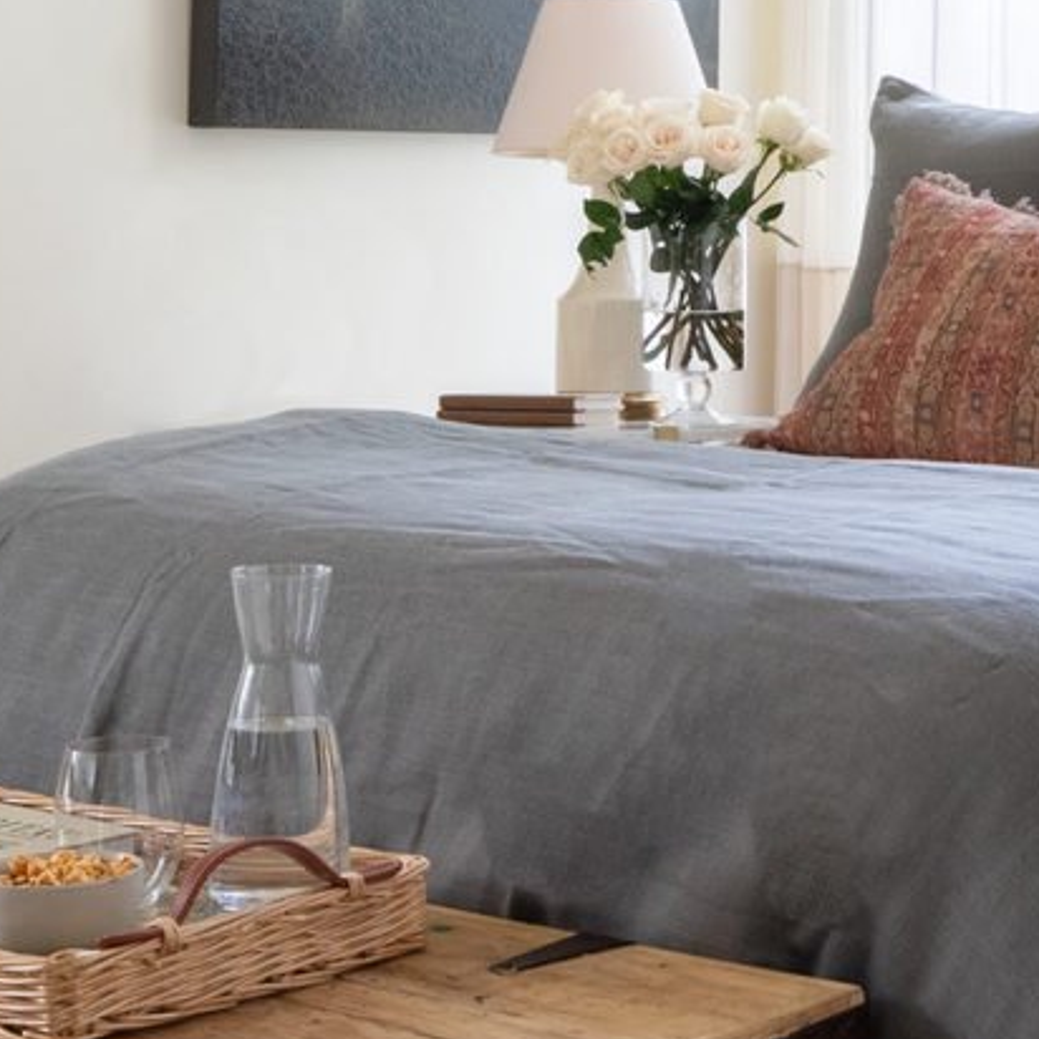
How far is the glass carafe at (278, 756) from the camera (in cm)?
182.5
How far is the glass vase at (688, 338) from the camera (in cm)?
373.0
